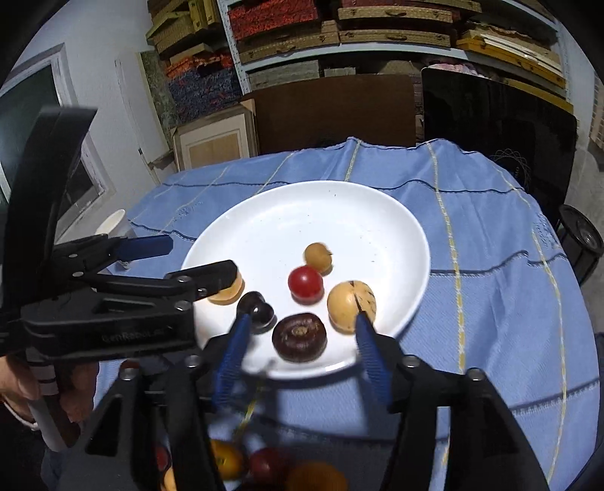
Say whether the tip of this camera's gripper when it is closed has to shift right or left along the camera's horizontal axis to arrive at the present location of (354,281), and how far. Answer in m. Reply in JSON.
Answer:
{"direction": "right", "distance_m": 0.039}

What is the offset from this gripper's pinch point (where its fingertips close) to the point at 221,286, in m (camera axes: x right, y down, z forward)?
(-0.053, -0.018, 0.011)

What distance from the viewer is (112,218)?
29.5 cm

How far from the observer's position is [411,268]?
195 millimetres

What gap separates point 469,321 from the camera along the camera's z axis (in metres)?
0.165

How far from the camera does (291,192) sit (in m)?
0.316

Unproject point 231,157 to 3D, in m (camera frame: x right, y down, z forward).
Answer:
(-0.416, -0.583, 1.219)

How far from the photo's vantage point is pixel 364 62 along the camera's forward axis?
0.842 meters

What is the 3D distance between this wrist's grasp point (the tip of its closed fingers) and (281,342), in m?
0.049

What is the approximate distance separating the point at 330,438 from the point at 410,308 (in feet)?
0.371

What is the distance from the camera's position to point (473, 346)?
5.67 inches

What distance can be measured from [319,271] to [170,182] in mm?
575

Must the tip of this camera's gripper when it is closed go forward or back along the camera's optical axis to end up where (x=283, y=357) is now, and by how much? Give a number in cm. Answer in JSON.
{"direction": "forward", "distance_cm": 3.5}

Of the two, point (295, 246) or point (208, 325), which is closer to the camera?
point (208, 325)

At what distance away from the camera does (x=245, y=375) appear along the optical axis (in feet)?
0.582

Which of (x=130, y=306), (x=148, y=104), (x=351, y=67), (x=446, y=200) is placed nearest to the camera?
(x=130, y=306)

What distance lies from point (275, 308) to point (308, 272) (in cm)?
5.0

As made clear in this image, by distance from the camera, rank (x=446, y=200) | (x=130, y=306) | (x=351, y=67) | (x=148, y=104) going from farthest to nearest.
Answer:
(x=148, y=104)
(x=351, y=67)
(x=446, y=200)
(x=130, y=306)

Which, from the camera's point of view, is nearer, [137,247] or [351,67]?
[137,247]

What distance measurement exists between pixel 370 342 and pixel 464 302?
0.514 feet

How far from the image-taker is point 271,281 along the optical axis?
0.242m

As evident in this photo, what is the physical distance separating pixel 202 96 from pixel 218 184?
1.204 meters

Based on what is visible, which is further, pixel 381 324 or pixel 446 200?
pixel 446 200

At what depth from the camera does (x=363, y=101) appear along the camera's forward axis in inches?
35.76

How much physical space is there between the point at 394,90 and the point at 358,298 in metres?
1.112

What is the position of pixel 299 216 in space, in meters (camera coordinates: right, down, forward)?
(-0.005, -0.054, 0.306)

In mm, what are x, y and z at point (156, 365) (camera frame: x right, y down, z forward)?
(-154, 113, 189)
